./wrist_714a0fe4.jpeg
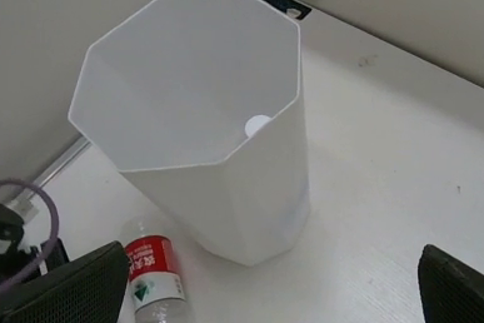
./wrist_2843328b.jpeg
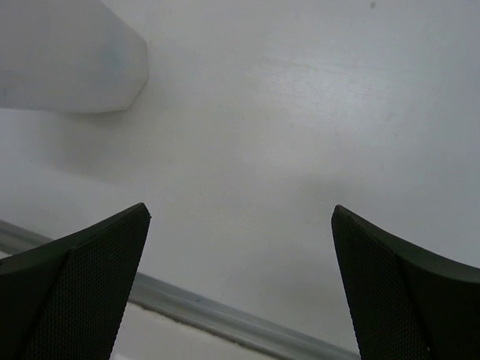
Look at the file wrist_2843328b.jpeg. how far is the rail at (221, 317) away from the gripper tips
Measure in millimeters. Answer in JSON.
{"estimate_mm": 405}
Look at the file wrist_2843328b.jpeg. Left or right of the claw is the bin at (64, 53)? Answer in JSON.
{"estimate": "left"}
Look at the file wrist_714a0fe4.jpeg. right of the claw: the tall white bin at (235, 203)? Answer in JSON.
{"estimate": false}
